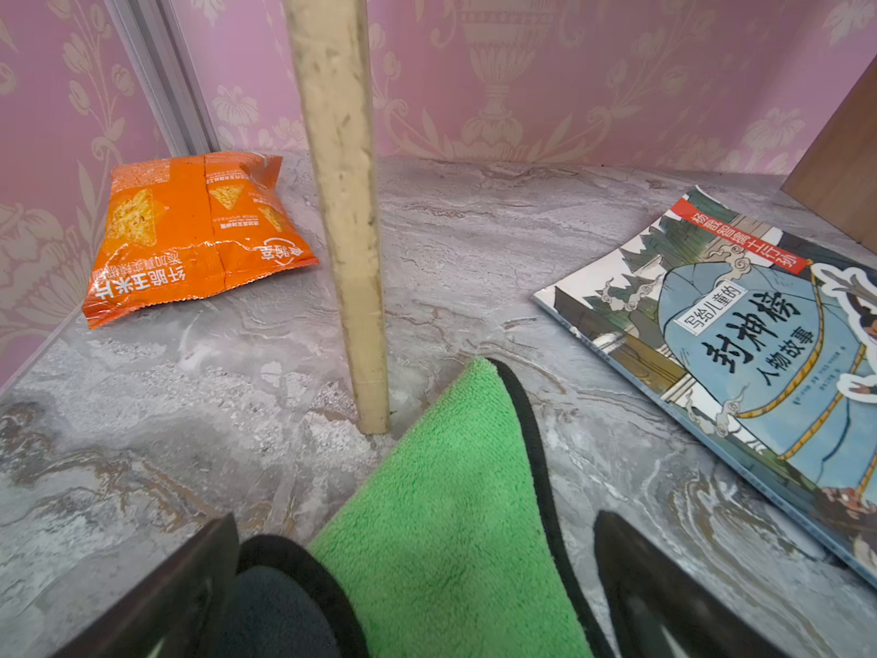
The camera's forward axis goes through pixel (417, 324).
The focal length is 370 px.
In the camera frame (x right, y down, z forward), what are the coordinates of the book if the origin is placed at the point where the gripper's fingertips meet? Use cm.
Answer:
(20.6, -3.7, 11.1)
